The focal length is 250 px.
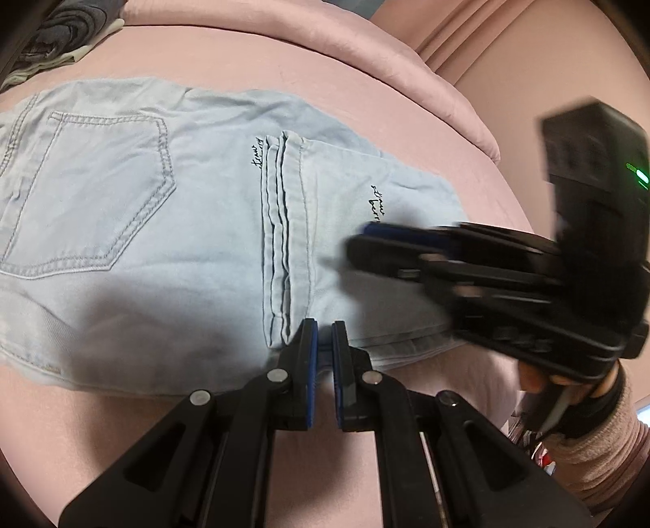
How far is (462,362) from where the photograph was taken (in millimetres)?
173

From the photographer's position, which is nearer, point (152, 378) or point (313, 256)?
point (152, 378)

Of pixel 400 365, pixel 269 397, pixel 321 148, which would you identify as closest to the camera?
pixel 269 397

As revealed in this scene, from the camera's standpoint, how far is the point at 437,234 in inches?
4.64

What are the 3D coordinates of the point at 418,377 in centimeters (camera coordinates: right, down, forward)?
(6.0, 7.4, 14.4)

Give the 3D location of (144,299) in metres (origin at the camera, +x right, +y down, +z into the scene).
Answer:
(-0.073, 0.014, 0.079)

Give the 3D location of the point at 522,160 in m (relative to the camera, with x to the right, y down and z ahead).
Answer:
(0.983, -0.525, 0.887)

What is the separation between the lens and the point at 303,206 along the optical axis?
0.463ft

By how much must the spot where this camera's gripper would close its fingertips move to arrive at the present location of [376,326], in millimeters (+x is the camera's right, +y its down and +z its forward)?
(28, 0, 4)

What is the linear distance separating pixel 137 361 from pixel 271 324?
6.1cm

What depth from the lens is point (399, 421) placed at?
0.173ft

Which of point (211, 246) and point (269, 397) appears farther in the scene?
point (211, 246)

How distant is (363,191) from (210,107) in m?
0.124

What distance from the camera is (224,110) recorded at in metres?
0.133

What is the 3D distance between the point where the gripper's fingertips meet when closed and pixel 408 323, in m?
0.053

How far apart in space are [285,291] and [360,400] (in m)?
0.064

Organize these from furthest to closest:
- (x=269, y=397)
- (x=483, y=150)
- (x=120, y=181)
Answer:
(x=483, y=150) → (x=120, y=181) → (x=269, y=397)

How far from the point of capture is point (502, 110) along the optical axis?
92.1 centimetres

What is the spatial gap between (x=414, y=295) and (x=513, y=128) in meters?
1.391

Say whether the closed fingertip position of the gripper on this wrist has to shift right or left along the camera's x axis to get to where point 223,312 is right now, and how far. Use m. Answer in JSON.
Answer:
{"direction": "left", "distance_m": 0.042}

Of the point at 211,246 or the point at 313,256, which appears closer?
the point at 211,246

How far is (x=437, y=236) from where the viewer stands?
0.118 m

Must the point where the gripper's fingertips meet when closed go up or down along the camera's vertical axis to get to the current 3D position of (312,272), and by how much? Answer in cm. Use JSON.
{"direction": "up", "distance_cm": 3.1}

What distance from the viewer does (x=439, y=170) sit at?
1.118 feet

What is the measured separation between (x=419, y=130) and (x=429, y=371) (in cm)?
41.8

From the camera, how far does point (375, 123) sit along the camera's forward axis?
0.995 ft

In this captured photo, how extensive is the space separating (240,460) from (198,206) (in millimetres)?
106
